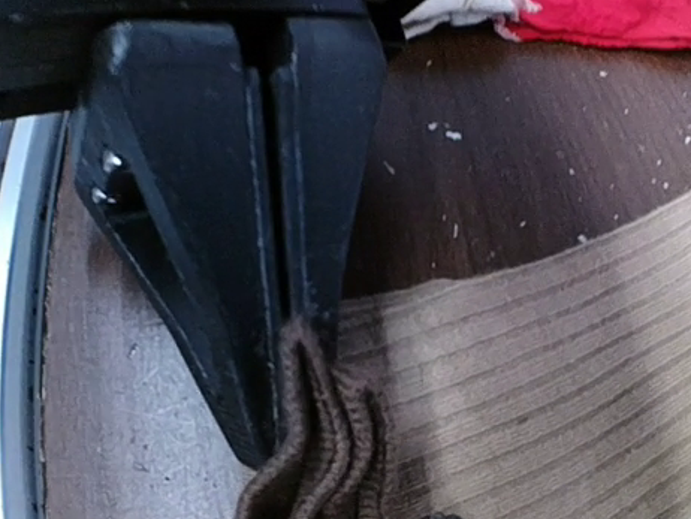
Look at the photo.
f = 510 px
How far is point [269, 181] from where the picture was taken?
8.0 cm
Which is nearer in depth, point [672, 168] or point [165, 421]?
Point [165, 421]
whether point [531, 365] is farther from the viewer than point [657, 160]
No
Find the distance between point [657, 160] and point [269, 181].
13.7 cm
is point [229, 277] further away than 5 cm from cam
Yes
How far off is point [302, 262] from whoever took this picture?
8.2 cm
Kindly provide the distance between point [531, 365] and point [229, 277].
8.1 cm
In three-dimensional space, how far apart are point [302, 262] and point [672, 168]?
13.8 cm
